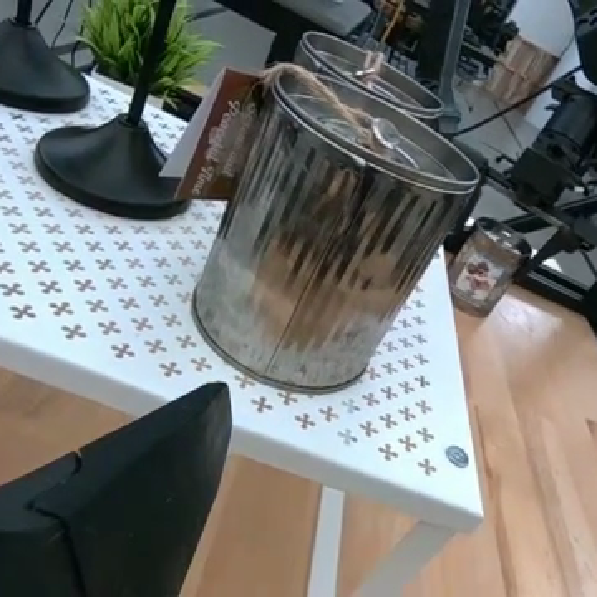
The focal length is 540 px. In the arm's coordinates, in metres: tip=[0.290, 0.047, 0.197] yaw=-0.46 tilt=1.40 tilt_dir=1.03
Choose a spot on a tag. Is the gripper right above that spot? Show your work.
Tag: at (209, 155)
Going straight down, the gripper lands at: (299, 574)
Error right in the picture ≈ -0.068 m
Error up in the picture ≈ 0.101 m
Picture right, in the arm's axes = (cos(yaw), sin(yaw)) = (cos(-0.46), sin(-0.46)) = (0.896, -0.444)
Picture up, in the arm's axes = (-sin(yaw), cos(yaw)) = (0.444, 0.896)
Move = error right × picture right + error up × picture up = -0.068 × (0.896, -0.444) + 0.101 × (0.444, 0.896) = (-0.016, 0.121) m
Goal = tip + move = (0.290, 0.047) + (-0.016, 0.121) = (0.274, 0.168) m
Length of the move = √((-0.016)² + 0.121²) = 0.122 m
Lined up (within 0.02 m)? 0.122 ≥ 0.02, so no
